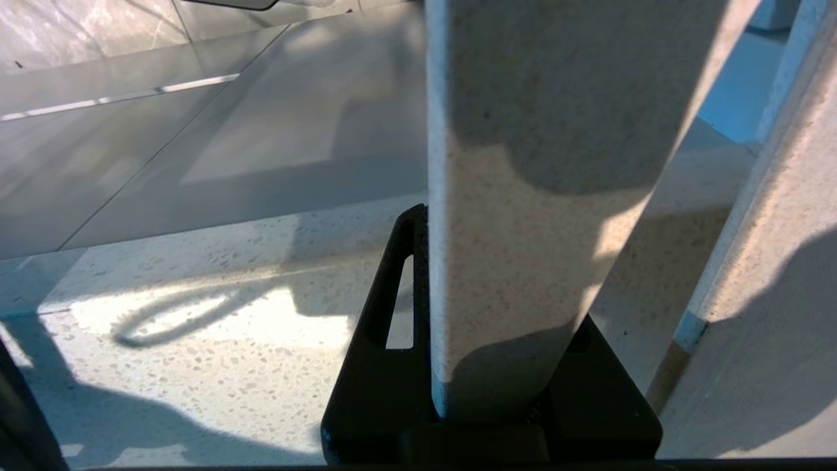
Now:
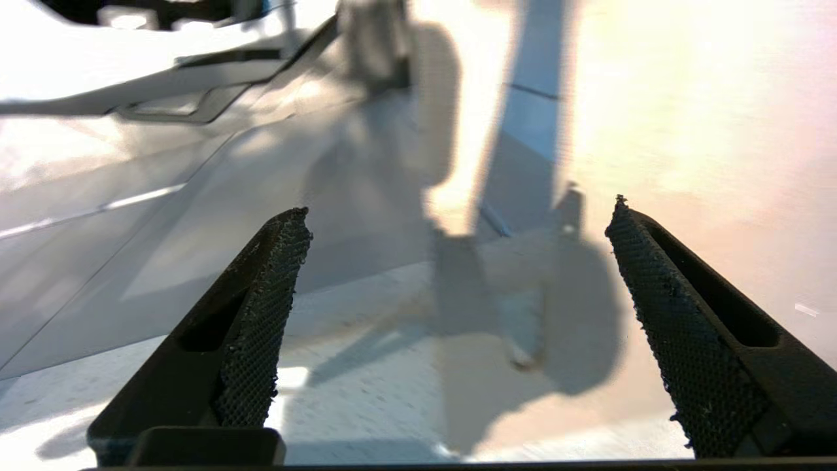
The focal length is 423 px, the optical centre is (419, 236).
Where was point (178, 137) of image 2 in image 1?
[232, 23]
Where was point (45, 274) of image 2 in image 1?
[107, 151]
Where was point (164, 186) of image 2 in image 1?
[219, 74]
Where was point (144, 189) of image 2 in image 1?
[199, 75]
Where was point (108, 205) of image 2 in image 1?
[165, 88]
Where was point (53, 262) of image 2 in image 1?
[113, 140]
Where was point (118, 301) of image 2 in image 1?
[175, 186]
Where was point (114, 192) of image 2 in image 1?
[170, 75]
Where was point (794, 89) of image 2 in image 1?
out of view
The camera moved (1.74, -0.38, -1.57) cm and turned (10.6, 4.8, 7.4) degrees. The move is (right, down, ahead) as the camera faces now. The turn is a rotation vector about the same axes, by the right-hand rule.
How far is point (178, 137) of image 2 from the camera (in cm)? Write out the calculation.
In image 1: (232, 23)
Lens distortion: small
With the camera's turn undone = (232, 23) rotated by (-10.6, -4.8, -7.4) degrees = (182, 133)
Parallax in x = 182 − 178 = 4 px, too small to triangulate
Depth ≈ 82.5 cm
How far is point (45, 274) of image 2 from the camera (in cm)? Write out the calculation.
In image 1: (107, 151)
Lens distortion: small
With the camera's turn undone = (107, 151) rotated by (-10.6, -4.8, -7.4) degrees = (49, 272)
Parallax in x = 49 − 45 = 4 px, too small to triangulate
Depth ≈ 36.2 cm
